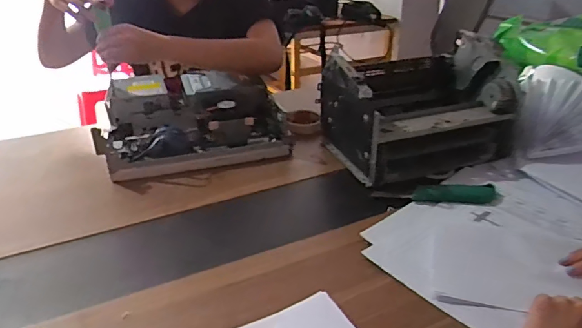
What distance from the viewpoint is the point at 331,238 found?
0.64 m

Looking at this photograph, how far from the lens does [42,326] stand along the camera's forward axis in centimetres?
50.1

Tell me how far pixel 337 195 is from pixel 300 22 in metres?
1.76

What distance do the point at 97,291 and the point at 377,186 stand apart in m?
0.48

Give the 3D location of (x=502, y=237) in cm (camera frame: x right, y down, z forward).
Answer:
(30.1, 10.4, 63.9)

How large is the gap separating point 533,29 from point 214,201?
37.19 inches

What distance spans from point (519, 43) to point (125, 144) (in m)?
0.97

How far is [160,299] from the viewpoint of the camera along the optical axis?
538mm

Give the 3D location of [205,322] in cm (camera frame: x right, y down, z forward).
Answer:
(-9.6, 17.8, 50.5)

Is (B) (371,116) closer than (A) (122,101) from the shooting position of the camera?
Yes

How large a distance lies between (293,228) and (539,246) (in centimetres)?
36.7

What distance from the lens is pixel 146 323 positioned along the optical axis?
1.653 ft

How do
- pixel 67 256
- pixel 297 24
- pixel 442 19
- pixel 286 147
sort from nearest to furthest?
pixel 67 256
pixel 286 147
pixel 442 19
pixel 297 24

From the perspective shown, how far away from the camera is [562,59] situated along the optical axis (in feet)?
3.38

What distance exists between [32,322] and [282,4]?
81.92 inches

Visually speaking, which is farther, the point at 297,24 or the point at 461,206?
the point at 297,24

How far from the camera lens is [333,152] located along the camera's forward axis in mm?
917

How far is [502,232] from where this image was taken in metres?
0.65

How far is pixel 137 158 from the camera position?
2.669 ft

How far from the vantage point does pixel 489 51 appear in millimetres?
899

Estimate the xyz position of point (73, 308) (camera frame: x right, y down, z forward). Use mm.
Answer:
(-256, 170, 528)

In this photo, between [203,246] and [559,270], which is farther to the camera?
[203,246]

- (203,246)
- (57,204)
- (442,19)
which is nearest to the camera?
(203,246)
